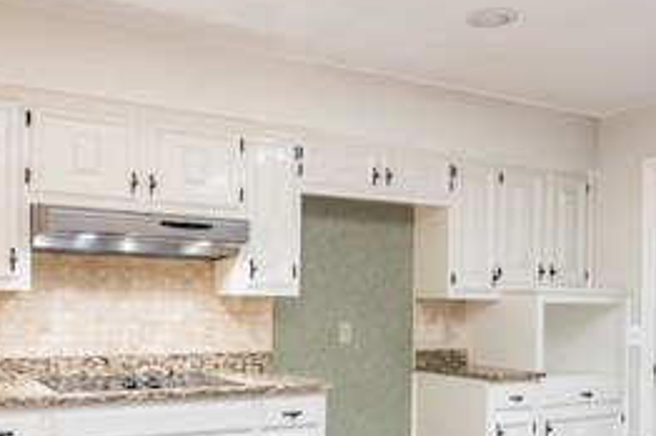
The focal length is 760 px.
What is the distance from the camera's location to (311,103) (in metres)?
3.69

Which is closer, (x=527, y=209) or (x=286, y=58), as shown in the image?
(x=286, y=58)

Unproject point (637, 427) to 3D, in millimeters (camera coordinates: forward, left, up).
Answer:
(4102, -1684, -1150)

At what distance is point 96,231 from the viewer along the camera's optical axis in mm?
2898

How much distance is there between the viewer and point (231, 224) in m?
3.27

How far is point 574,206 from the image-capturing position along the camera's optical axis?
4.51m

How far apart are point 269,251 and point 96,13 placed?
4.01 feet

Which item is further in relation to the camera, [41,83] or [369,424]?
[369,424]

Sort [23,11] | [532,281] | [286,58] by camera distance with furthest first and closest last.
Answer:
1. [532,281]
2. [286,58]
3. [23,11]

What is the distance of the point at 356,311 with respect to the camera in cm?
406

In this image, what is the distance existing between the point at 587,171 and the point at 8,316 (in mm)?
3261

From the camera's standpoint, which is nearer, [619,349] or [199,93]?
[199,93]

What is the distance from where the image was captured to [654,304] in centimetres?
410

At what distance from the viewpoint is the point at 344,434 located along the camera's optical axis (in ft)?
13.0

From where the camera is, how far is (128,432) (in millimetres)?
2779

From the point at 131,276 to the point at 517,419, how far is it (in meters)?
2.06

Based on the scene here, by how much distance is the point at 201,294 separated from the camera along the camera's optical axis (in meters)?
3.62

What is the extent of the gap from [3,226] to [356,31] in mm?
1634

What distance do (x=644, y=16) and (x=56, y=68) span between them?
90.9 inches

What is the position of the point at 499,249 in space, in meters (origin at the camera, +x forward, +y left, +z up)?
(4.20, -0.93, -0.19)

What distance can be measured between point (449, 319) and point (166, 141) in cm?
200

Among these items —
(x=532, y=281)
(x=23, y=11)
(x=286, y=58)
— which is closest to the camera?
(x=23, y=11)

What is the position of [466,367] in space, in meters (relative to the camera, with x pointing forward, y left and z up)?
(4.35, -0.80, -0.87)
